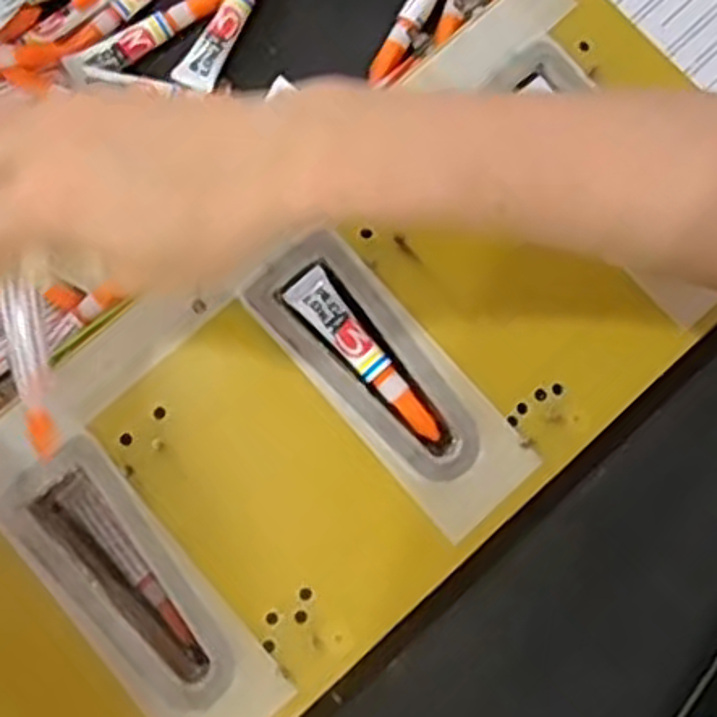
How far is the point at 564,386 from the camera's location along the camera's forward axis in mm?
411

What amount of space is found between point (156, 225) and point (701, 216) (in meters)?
0.17

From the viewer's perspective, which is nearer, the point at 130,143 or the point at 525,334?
the point at 130,143

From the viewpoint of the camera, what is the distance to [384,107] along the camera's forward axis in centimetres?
29.1

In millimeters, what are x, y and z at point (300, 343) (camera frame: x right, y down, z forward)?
(-24, -7, 409)

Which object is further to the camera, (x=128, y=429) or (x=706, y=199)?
(x=128, y=429)

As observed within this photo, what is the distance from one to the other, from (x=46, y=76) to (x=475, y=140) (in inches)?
9.56

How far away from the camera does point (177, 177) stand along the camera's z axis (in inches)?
11.35

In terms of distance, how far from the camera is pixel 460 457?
0.41 metres

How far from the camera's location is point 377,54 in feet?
1.48

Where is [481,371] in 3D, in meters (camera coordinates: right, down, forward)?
(0.051, 0.004, 0.411)

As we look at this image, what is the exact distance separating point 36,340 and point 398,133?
15.2cm

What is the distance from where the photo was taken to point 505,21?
1.388 ft

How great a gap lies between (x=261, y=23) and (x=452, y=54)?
0.332 ft

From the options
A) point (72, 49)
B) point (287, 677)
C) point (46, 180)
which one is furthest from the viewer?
point (72, 49)

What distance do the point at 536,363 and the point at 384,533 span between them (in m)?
0.09

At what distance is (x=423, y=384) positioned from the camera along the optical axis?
412 mm

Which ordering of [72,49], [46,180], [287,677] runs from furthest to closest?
[72,49]
[287,677]
[46,180]

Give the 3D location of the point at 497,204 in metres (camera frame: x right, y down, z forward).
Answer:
(0.043, -0.048, 0.297)

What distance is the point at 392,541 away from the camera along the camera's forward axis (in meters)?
0.40

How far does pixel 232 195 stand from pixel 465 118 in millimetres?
76

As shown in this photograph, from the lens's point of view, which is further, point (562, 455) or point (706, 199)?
point (562, 455)

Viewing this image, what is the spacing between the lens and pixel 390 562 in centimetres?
40.4
